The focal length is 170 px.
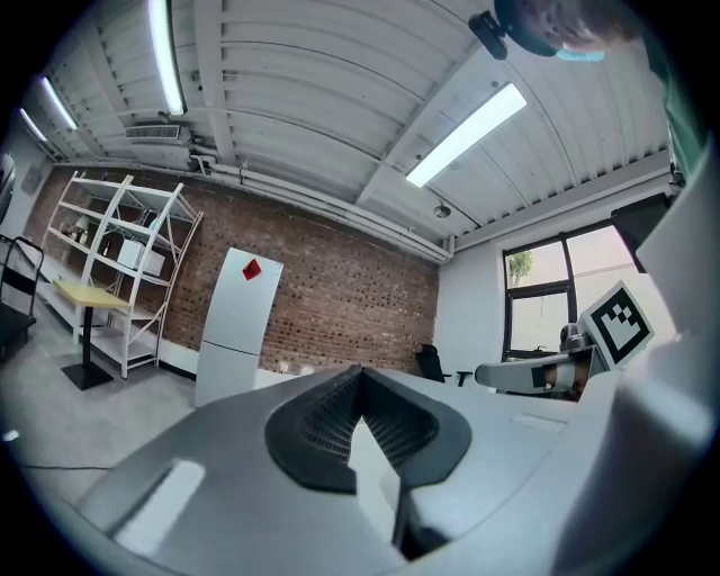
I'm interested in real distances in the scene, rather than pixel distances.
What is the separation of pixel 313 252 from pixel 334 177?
1.036 meters

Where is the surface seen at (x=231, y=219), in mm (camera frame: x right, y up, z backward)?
(-1617, 833, -1799)

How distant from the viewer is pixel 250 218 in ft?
6.231

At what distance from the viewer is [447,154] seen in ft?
3.491

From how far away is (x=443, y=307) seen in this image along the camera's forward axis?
2.691m

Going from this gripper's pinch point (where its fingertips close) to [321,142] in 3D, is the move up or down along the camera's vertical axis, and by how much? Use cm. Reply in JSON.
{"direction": "up", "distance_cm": 159.8}

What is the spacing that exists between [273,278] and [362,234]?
1525 millimetres

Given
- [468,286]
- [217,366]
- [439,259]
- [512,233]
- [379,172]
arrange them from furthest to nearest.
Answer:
[439,259] → [468,286] → [512,233] → [379,172] → [217,366]

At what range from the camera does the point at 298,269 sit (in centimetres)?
206.4

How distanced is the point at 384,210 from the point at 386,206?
0.347 feet

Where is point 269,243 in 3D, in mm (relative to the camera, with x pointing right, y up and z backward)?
(-1108, 521, -1963)

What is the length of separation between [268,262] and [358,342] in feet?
4.931

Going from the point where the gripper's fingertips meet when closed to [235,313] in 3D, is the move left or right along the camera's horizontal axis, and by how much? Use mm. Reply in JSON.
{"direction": "left", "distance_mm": 1022}

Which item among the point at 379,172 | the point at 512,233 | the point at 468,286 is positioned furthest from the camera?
the point at 468,286

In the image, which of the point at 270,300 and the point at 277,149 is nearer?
the point at 270,300

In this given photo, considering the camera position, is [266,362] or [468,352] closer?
[266,362]

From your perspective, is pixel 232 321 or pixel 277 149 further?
pixel 277 149

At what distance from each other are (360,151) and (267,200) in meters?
1.390

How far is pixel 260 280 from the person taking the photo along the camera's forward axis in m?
1.345

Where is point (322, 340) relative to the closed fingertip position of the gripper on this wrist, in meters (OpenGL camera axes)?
(-0.451, -0.643, -1.935)

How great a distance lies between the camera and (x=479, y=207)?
186.5cm

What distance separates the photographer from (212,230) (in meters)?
1.689

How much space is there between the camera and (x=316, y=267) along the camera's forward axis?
2.158 meters

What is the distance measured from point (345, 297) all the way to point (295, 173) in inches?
72.14

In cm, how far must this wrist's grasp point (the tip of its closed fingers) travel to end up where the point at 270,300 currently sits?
146.7

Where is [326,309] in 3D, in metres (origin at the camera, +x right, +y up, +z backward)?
(-0.394, -0.320, -2.125)

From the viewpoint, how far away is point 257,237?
1909mm
